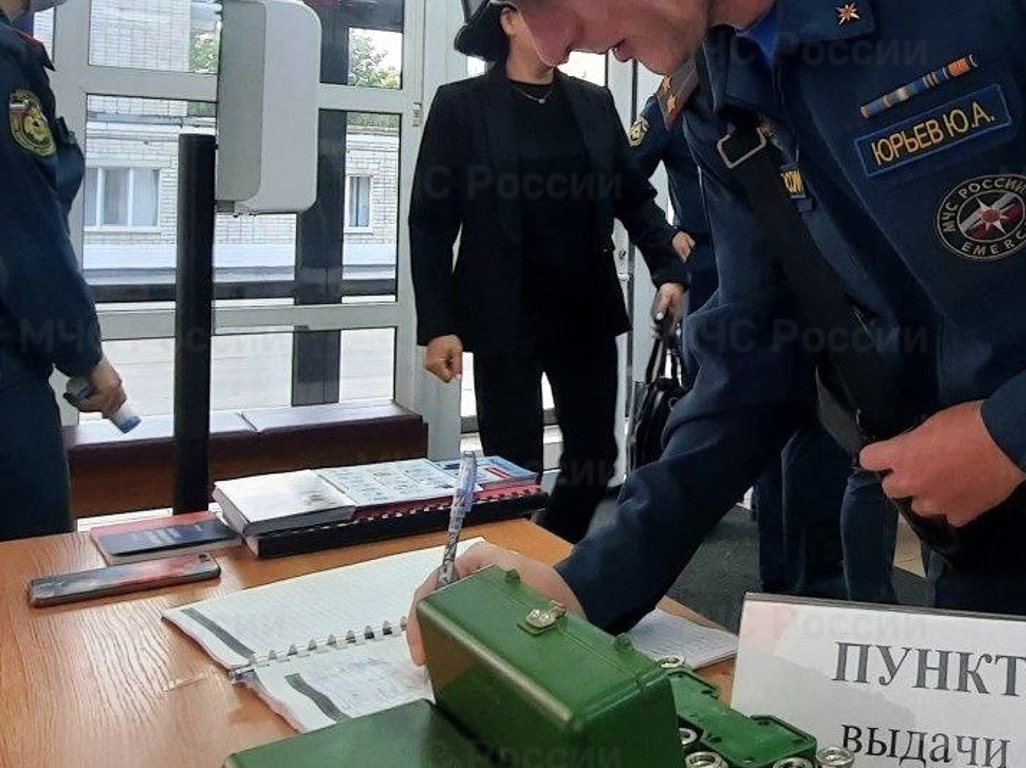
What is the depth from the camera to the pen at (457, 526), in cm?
95.7
